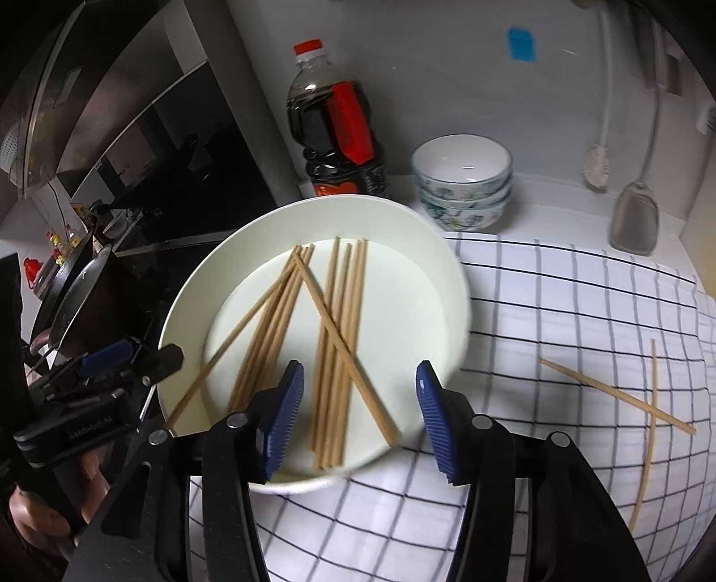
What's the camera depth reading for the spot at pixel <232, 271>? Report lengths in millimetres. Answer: About 312 millimetres
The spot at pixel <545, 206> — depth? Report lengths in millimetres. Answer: About 322 millimetres
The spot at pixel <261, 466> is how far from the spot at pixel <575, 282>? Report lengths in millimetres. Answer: About 320 millimetres
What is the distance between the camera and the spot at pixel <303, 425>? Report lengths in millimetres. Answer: About 208 millimetres
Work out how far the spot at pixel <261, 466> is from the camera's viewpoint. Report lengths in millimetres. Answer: About 64 millimetres
